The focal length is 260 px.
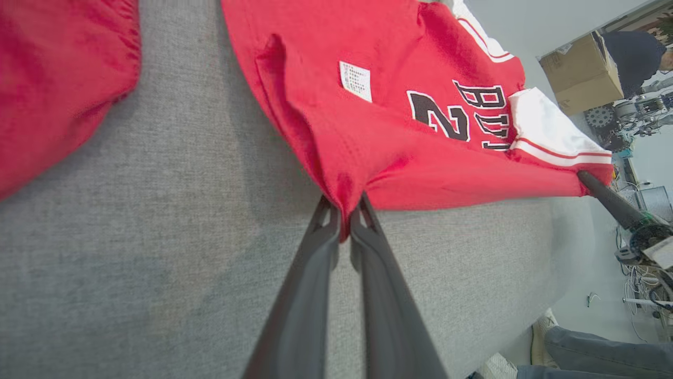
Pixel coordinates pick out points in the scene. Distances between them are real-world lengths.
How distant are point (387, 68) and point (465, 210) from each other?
0.133 meters

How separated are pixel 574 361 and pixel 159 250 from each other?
110.1 centimetres

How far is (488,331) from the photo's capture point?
0.751ft

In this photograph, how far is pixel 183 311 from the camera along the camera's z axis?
4.10 inches

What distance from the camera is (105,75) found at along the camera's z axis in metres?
0.083

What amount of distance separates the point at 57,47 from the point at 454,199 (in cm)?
22.1

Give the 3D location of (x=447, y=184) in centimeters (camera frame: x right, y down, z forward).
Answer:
(8.1, 0.2, 18.4)

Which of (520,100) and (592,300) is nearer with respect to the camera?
(520,100)

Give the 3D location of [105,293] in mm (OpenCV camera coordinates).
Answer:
(-86, 42, 91)

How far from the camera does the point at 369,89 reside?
0.593ft

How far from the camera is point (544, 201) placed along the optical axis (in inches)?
12.53

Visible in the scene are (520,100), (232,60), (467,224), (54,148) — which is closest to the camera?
(54,148)

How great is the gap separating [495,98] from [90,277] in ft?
1.107

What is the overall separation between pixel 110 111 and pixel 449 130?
0.743 ft

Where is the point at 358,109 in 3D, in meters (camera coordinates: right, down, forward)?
(0.014, -0.046, 0.165)

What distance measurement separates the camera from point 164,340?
99mm

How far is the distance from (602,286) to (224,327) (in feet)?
6.607

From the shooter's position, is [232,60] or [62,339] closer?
[62,339]

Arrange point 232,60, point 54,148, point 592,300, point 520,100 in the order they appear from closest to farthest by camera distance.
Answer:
point 54,148
point 232,60
point 520,100
point 592,300

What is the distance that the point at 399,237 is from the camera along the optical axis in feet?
0.571

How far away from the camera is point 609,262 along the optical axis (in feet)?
4.885

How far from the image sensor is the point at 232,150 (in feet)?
0.411
